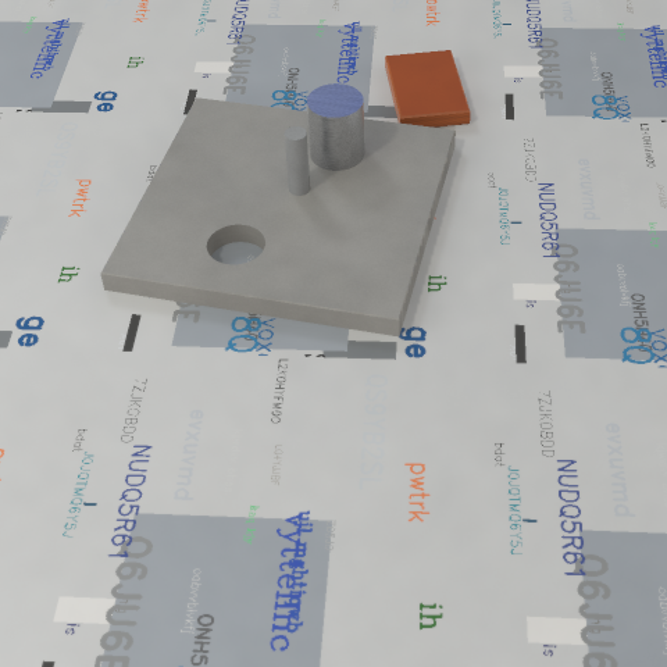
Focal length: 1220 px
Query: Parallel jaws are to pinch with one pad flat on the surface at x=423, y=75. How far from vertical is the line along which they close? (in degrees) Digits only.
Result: 0
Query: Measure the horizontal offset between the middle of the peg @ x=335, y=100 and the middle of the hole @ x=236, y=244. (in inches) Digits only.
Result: 2.8
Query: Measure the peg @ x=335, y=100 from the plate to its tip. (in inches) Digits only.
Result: 1.1
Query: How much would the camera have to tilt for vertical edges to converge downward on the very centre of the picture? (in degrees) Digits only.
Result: 43
